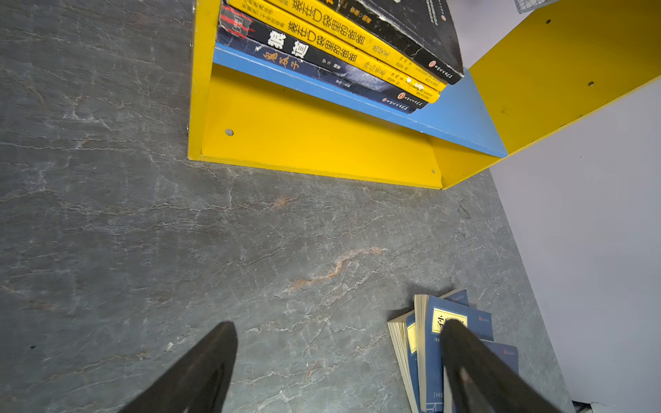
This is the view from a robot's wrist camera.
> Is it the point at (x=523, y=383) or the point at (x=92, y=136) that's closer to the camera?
The point at (x=523, y=383).
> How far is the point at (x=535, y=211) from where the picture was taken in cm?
Approximately 65.4 centimetres.
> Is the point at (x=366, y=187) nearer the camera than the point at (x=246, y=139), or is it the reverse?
The point at (x=246, y=139).
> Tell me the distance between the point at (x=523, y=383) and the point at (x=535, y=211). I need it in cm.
Approximately 78.4 centimetres.
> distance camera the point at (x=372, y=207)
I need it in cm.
Approximately 39.8 centimetres.
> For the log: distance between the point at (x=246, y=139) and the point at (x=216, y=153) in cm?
Approximately 4.4 centimetres.
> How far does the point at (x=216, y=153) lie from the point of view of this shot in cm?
Approximately 27.4 centimetres.
